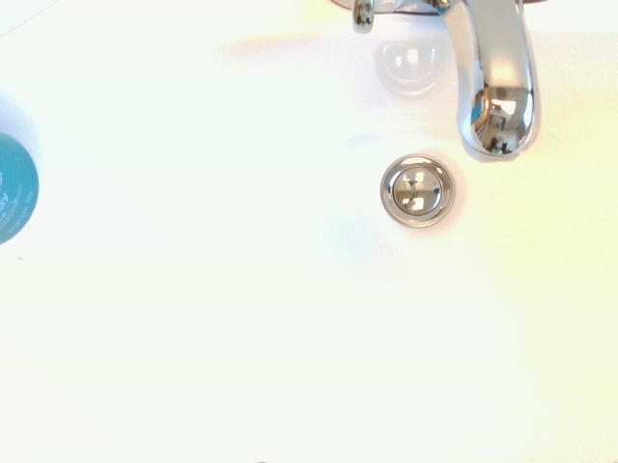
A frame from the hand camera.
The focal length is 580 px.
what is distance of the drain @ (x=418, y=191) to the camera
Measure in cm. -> Approx. 44.6 centimetres.
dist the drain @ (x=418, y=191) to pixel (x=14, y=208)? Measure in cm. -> Approx. 30.4 centimetres.
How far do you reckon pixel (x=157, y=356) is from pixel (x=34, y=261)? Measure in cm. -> Approx. 12.1 centimetres.
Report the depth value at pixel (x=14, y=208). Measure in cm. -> Approx. 44.2 centimetres.
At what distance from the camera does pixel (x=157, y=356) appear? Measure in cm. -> Approx. 44.6 centimetres.
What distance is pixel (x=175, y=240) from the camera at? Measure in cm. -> Approx. 45.1 centimetres.
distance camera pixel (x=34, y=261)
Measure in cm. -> Approx. 45.5 centimetres.
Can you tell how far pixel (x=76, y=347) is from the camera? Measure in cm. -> Approx. 44.9 centimetres.
